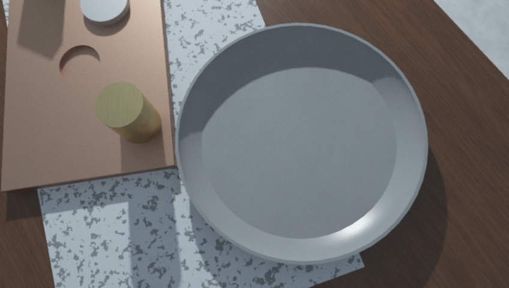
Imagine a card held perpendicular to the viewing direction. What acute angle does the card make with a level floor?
15°
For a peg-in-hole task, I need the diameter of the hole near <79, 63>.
3.8 centimetres
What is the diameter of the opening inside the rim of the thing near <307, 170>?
19.8 centimetres
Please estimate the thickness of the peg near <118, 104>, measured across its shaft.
3.6 centimetres
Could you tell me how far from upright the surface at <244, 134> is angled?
90°
